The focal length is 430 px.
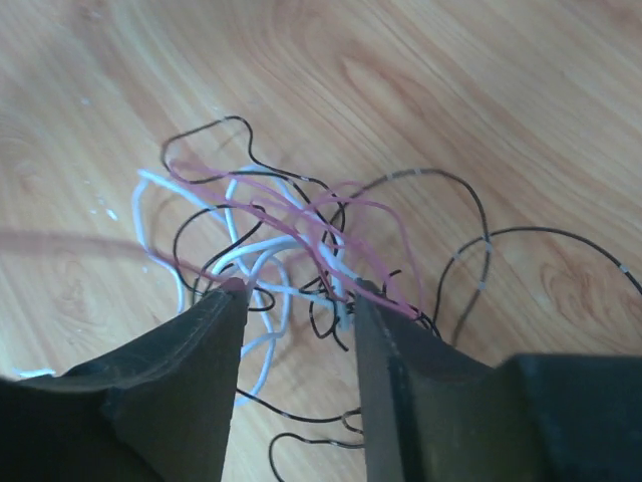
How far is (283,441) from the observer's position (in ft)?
0.65

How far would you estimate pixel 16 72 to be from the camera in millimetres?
265

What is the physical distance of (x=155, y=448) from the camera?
0.07 metres

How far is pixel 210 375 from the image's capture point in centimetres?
10.1

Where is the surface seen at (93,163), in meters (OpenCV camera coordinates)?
(-0.130, -0.044, 0.242)

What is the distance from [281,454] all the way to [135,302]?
0.354ft

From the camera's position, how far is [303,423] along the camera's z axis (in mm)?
196

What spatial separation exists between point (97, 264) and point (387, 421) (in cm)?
20.9

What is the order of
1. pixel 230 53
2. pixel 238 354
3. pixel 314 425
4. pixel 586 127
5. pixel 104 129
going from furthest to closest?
pixel 104 129 > pixel 230 53 > pixel 314 425 > pixel 586 127 > pixel 238 354

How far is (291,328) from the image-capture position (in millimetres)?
200

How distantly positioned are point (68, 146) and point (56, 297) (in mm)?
89

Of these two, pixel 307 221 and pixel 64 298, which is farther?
pixel 64 298

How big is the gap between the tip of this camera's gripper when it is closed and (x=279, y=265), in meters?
0.06

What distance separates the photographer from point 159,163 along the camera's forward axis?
0.23m

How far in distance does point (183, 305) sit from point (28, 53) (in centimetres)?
19.3

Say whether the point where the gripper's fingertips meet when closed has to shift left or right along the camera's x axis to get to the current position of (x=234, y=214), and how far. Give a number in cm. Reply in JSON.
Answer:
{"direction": "left", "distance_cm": 3.4}

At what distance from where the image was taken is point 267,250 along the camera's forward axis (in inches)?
8.04

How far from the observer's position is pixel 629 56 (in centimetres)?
16.3

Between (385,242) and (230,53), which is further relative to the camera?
(230,53)

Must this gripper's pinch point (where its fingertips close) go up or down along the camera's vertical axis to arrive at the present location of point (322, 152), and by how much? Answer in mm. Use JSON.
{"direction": "up", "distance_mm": 58}

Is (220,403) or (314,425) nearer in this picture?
(220,403)

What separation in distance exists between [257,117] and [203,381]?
0.482 ft

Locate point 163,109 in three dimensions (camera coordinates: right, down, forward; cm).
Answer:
(-8.5, -7.0, 22.9)

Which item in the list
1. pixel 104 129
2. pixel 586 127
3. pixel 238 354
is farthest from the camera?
pixel 104 129

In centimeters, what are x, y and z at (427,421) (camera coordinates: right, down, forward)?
(1.3, 2.2, 5.3)

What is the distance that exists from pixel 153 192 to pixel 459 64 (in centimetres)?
16.2

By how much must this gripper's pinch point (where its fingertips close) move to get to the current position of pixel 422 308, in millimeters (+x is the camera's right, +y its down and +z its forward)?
(52, 11, 33)
